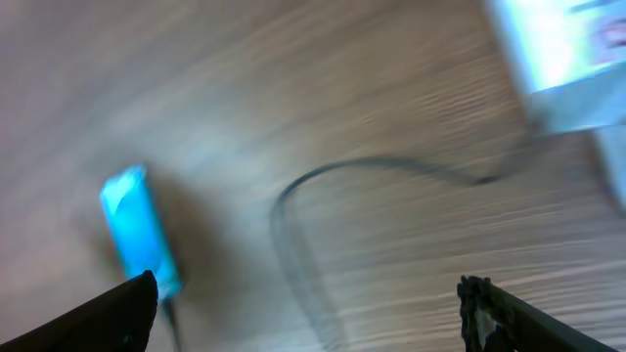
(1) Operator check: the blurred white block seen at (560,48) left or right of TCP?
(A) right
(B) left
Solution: A
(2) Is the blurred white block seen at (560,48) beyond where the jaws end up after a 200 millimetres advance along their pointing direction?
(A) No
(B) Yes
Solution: A
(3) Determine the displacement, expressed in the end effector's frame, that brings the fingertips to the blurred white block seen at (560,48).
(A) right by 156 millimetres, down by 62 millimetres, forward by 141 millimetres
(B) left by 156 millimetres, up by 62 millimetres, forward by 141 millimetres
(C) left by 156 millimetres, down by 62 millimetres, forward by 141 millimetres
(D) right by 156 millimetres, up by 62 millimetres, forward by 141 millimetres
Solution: D
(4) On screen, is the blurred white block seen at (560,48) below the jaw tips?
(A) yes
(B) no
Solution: B
